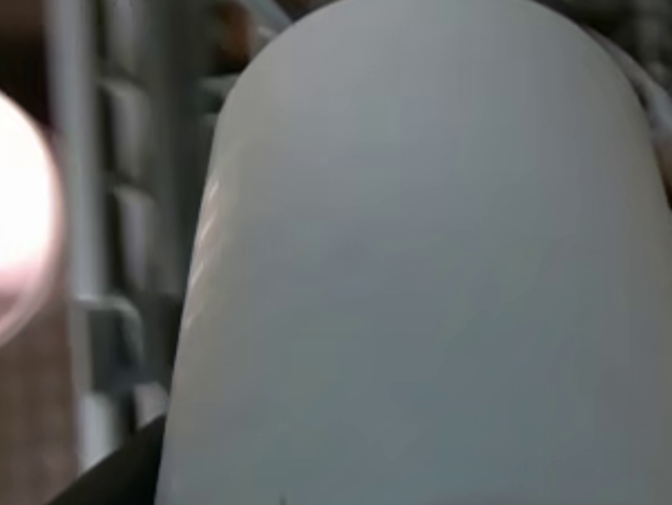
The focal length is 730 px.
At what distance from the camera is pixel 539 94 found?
0.296 ft

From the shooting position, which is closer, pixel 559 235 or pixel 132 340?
pixel 559 235

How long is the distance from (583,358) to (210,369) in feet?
0.14

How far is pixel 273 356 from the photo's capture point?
7.9cm

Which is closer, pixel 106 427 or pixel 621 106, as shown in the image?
pixel 621 106

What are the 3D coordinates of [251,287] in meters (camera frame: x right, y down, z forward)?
(-0.009, 0.004, 0.085)

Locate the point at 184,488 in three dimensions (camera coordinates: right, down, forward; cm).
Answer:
(-1.6, 2.5, 8.1)

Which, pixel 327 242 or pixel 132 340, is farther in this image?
pixel 132 340

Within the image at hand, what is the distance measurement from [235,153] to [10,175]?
28.8 centimetres

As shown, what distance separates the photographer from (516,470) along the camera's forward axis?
0.07 meters

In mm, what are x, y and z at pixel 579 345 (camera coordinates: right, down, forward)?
(26, 10, 74)

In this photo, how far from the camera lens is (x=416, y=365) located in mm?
73

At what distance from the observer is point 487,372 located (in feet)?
0.24

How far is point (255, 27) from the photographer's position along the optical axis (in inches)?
12.83

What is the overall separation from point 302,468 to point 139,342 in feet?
0.69

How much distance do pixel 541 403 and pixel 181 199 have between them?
0.811ft

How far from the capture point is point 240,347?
0.08 metres

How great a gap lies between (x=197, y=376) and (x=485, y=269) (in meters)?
0.04

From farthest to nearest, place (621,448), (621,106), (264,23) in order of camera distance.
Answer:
(264,23)
(621,106)
(621,448)

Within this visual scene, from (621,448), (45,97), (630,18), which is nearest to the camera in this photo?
(621,448)

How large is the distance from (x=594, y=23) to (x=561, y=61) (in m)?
0.22

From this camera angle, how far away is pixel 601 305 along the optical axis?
3.05 inches

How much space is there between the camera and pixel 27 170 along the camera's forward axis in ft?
1.14
